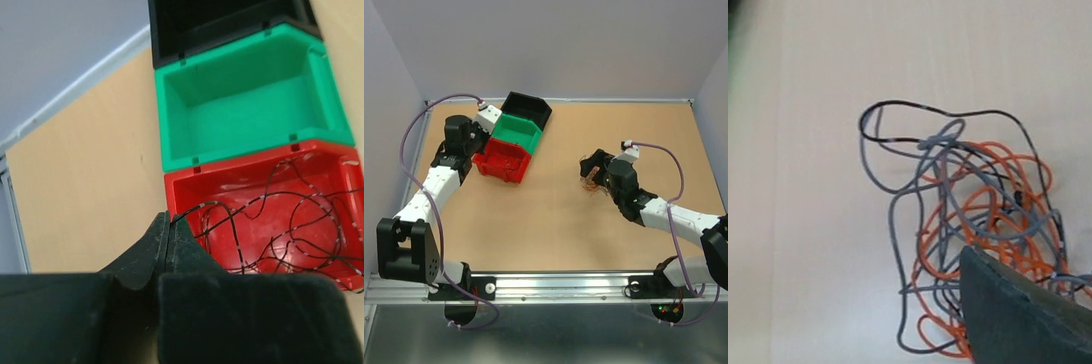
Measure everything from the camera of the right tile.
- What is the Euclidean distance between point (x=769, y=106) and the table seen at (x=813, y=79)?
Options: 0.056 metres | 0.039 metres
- 0.039 metres
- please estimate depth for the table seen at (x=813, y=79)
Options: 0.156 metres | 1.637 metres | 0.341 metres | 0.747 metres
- 0.341 metres
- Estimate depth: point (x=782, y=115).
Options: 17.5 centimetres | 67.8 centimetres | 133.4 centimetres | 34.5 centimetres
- 34.5 centimetres
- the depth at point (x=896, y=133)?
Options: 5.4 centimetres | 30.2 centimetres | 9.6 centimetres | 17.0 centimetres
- 30.2 centimetres
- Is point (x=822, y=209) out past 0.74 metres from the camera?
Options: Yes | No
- No
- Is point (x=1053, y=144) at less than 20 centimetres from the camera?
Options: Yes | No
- No
